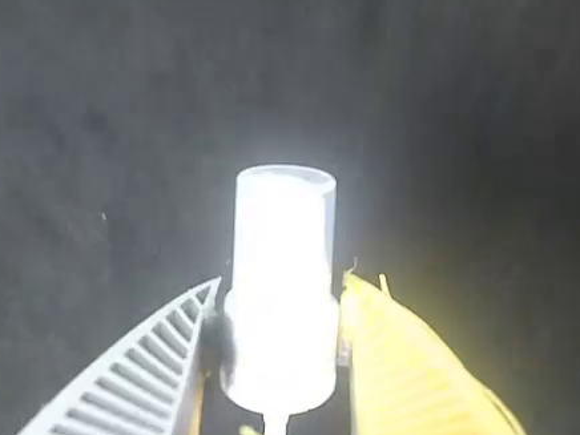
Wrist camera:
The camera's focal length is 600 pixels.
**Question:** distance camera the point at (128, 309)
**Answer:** About 8.6in.

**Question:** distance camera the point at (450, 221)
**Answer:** About 7.9in.

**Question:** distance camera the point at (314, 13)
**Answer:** About 7.4in.

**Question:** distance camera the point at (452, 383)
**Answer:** About 3.9in.

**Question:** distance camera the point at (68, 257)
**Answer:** About 8.5in.

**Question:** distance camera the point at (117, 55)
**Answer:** About 7.8in.

